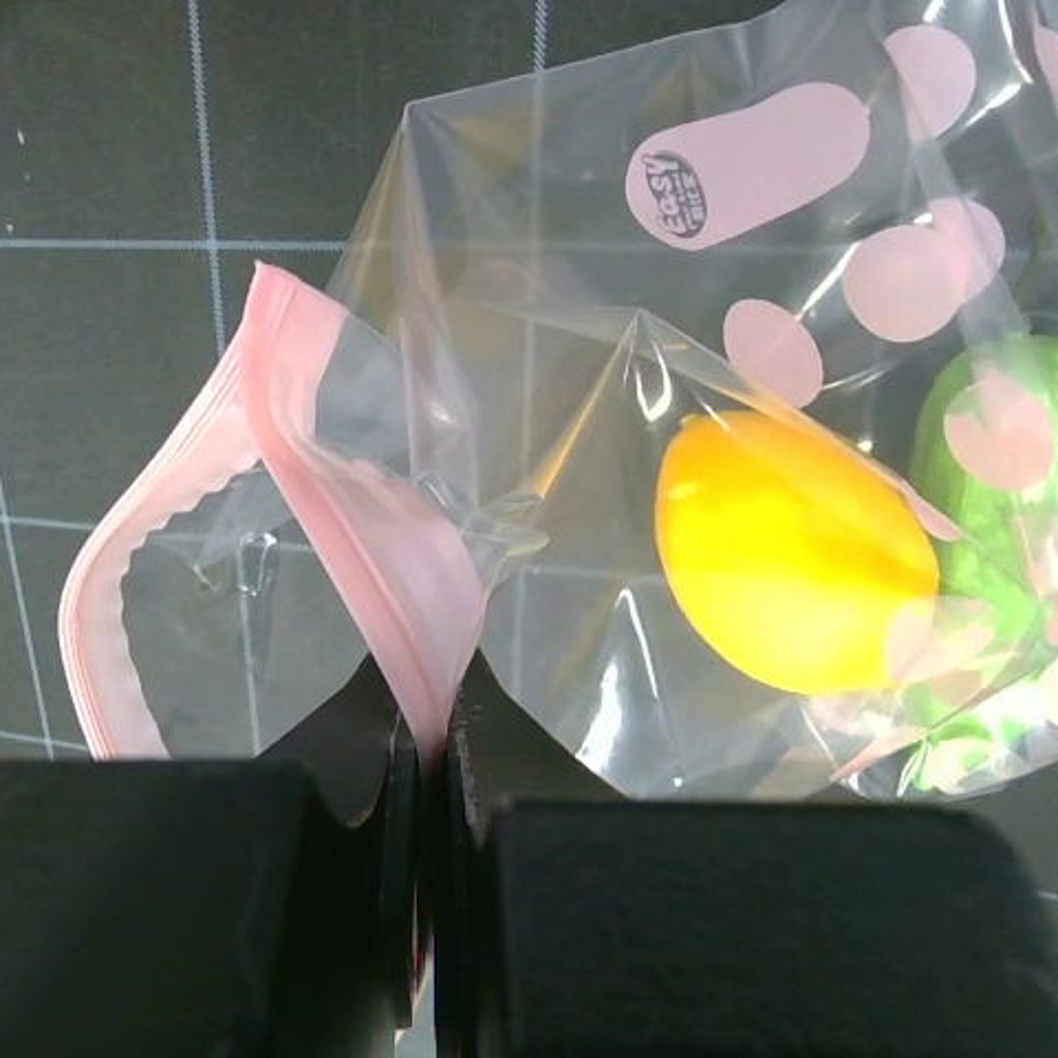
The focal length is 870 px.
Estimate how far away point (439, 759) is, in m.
0.086
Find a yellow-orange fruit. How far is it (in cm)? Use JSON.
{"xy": [792, 552], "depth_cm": 24.9}
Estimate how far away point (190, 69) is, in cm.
27.1
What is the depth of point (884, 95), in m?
0.235
